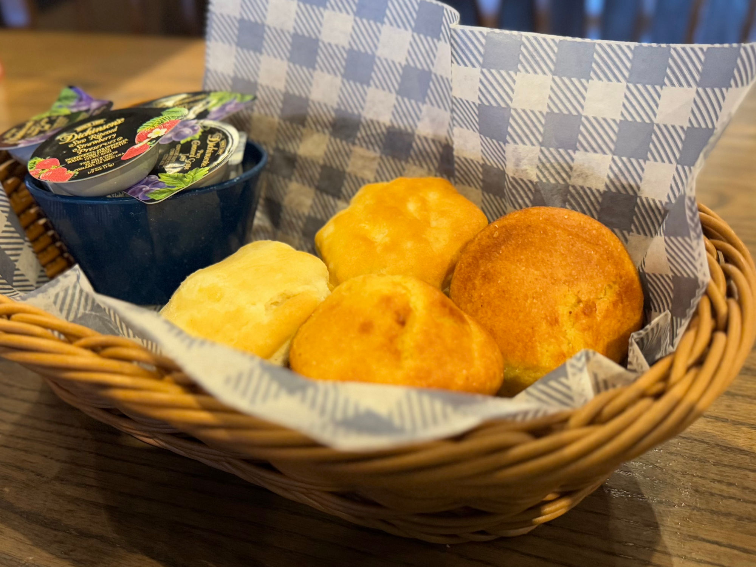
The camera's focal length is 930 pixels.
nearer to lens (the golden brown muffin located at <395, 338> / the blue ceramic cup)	The golden brown muffin.
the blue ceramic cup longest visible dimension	77 millimeters.
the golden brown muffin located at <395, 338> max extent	62 millimeters.
